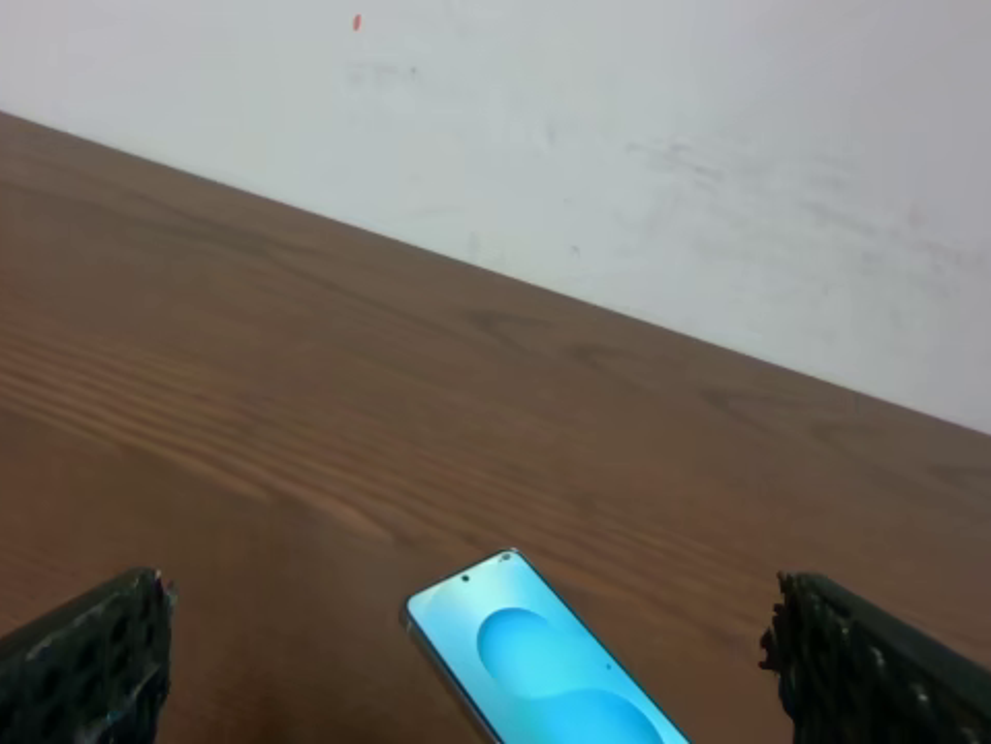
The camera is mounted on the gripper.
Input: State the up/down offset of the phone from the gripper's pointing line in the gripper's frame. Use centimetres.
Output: down 16 cm
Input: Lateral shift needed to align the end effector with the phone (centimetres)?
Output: right 3 cm
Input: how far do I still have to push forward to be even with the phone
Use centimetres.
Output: 11 cm
